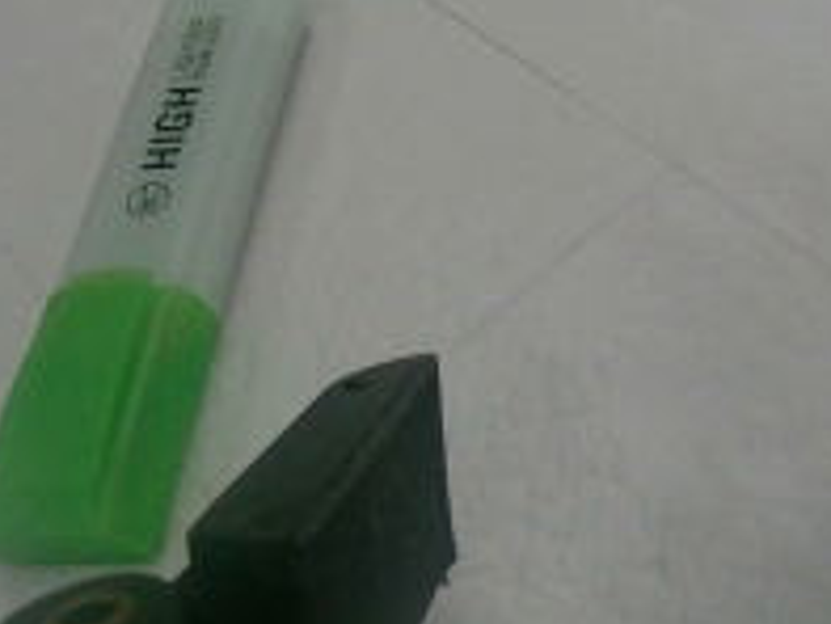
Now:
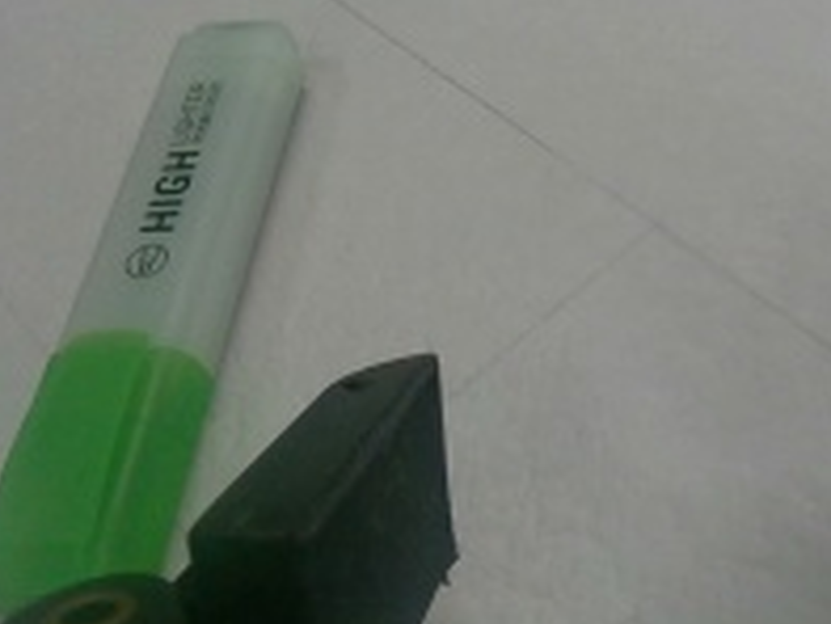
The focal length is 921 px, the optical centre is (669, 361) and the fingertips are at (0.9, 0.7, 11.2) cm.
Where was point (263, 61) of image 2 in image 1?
out of view
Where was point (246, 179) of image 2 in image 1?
[250, 116]
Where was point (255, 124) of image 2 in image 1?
[258, 60]
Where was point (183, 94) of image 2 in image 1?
[183, 30]
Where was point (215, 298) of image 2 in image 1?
[220, 237]
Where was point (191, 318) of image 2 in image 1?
[196, 257]
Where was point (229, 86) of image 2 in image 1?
[231, 22]
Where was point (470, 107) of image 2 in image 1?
[479, 45]
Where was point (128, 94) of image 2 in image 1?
[125, 34]
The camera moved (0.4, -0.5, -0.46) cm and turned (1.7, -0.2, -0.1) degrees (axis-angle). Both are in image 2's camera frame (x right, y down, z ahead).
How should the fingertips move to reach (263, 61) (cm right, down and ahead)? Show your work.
Match in image 1: out of view, so can't triangulate
Depth ≈ 18.0 cm
Right of the camera = (x − centre x) × depth ÷ focal length = (263 − 669) × 18.0 ÷ 921 = -7.9 cm
Down from the camera = (y − centre y) × depth ÷ focal length = (61 − 361) × 18.0 ÷ 921 = -5.9 cm
From the fingertips = (right, down, depth) − fingertips = (-7.9, -5.9, 18.0) − (0.9, 0.7, 11.2) = (-8.8, -6.6, 6.8) cm
Between the fingers? no
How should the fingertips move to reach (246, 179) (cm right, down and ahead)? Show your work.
Match in image 1: (250, 116)
Lens distortion: small
Corrected for the turn = (250, 116) rotated by (-1.7, 0.2, 0.1) degrees = (257, 145)
Shift in y = 145 − 179 = -34 px
Pixels from centre = 145 − 361 = -216 px
Depth = (focal length × move down − pixels from centre × move ahead) ÷ shift = (921 × (-0.5) − (-216) × (-0.46)) ÷ (-34) = (-460.5 − 99.36) ÷ (-34) = -559.86 ÷ (-34) = 16.5 cm
Right of the camera = (x − centre x) × depth ÷ focal length = (246 − 669) × 16.5 ÷ 921 = -7.6 cm
Down from the camera = (y − centre y) × depth ÷ focal length = (179 − 361) × 16.5 ÷ 921 = -3.3 cm
From the fingertips = (right, down, depth) − fingertips = (-7.6, -3.3, 16.5) − (0.9, 0.7, 11.2) = (-8.5, -4.0, 5.3) cm
Between the fingers? no
